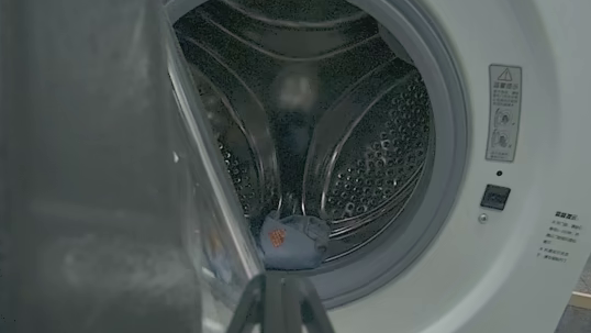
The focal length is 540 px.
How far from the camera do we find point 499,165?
1.596 feet

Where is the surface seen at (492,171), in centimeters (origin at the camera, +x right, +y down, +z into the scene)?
(17.8, 0.6, 48.9)

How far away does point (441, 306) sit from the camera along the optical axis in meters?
0.533

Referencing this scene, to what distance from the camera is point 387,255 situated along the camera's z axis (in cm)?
52.1

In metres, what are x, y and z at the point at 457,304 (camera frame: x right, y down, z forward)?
(0.162, 0.140, 0.529)

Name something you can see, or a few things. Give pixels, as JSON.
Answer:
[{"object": "door", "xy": [35, 233]}]

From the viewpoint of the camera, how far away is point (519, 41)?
17.71 inches

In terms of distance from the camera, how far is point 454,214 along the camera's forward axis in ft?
1.658

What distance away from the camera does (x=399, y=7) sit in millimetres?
448

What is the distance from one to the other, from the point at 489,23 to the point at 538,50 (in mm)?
45

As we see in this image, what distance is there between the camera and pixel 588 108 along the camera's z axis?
449 mm

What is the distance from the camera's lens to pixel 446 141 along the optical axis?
18.86 inches
